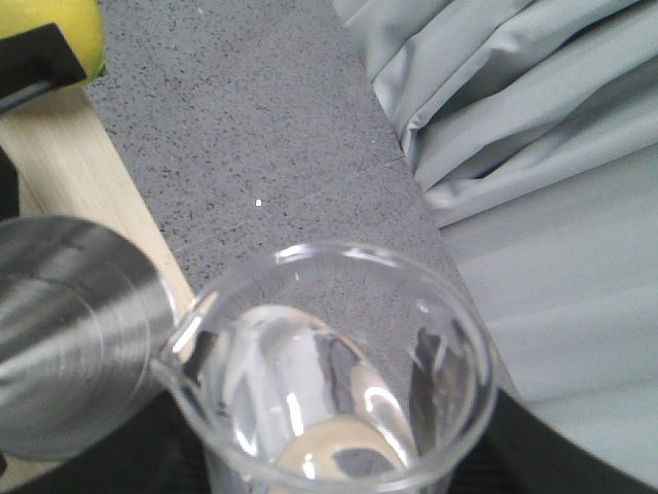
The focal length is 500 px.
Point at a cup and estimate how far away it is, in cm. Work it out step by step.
Location: (327, 367)
Edges: (152, 368), (492, 368)
Apparent span = 492 - 152 = 340 px
Real span ≈ 6.1 cm
Distance from the camera = focal length * real span / apparent span = 500 * 6.1 / 340 = 9.0 cm
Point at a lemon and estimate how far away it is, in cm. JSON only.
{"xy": [76, 18], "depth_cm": 19.8}
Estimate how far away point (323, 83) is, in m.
0.456
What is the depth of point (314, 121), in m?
0.427
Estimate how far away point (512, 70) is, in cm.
44.2
